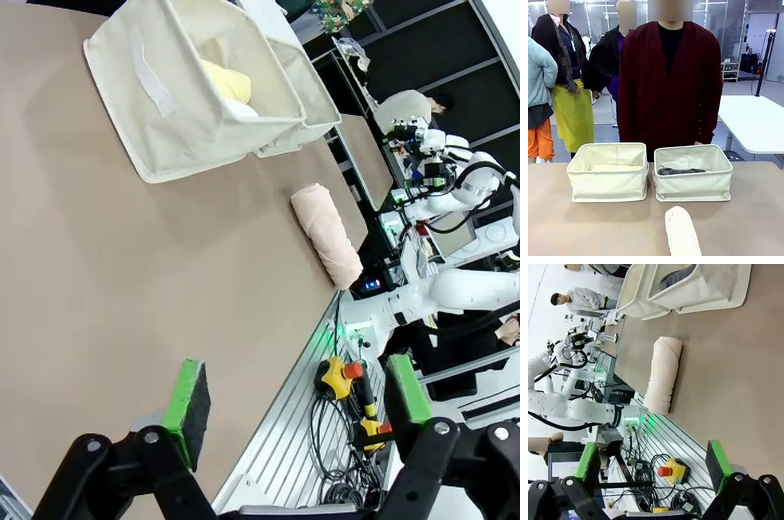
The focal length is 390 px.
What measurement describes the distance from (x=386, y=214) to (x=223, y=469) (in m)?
1.97

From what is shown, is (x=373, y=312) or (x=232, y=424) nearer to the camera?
(x=232, y=424)

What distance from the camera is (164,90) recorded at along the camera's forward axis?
0.39 meters

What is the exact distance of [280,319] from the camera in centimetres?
57.7

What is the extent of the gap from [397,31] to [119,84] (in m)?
4.76

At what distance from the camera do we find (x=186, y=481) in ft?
0.27

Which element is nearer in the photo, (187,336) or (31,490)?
(31,490)

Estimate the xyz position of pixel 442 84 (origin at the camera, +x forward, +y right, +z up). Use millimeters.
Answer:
(4005, 2136, 2108)

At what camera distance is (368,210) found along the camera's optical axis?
2.04 m

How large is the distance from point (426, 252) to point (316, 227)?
2261 mm

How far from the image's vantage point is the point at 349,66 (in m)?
3.57

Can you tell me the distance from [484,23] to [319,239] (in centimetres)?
447.8

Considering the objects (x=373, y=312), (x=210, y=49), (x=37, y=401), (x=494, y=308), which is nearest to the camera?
(x=37, y=401)

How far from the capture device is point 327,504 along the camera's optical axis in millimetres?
696

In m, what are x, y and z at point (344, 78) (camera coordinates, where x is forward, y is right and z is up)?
(3.507, 0.806, 1.785)

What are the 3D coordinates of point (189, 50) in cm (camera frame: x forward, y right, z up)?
(36.2, -7.6, 21.5)

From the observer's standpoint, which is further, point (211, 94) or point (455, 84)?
point (455, 84)

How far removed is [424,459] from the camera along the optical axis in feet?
0.27

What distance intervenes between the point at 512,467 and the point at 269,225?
599 millimetres

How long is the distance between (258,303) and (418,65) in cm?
465.3

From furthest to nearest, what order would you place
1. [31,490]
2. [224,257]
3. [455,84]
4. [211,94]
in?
[455,84] > [224,257] > [211,94] > [31,490]

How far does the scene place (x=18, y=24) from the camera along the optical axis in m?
0.33

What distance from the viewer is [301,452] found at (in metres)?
0.73
